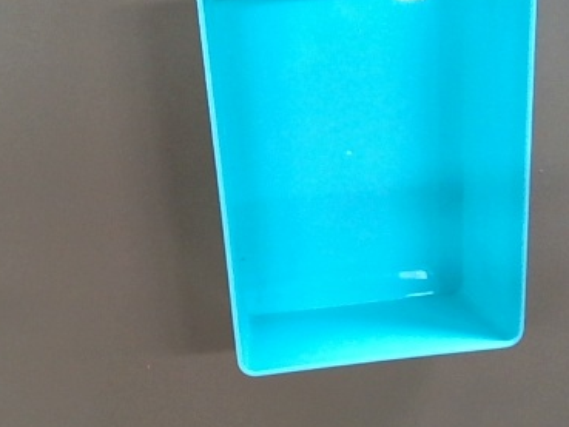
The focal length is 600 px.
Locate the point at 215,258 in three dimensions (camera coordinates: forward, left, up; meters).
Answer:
(0.570, 0.067, -0.043)

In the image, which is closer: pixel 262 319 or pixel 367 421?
pixel 262 319

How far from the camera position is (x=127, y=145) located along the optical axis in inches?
21.03

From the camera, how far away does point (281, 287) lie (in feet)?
1.924

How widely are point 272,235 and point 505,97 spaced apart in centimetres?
23.0

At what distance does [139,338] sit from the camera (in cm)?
57.9

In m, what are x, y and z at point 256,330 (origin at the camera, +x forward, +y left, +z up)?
(0.565, 0.027, -0.112)

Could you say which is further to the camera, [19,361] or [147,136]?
[19,361]

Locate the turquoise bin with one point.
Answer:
(221, 145)

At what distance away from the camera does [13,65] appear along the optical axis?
505mm

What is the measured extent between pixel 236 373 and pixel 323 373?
8.9 centimetres

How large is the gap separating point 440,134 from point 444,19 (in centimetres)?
10.1

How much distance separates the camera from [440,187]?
58.0 centimetres

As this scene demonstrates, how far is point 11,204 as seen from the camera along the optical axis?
532mm

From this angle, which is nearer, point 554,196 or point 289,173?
point 289,173

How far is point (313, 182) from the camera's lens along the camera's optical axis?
0.565 m

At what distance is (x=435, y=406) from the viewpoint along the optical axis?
2.093 feet

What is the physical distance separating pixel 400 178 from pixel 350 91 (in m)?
0.093
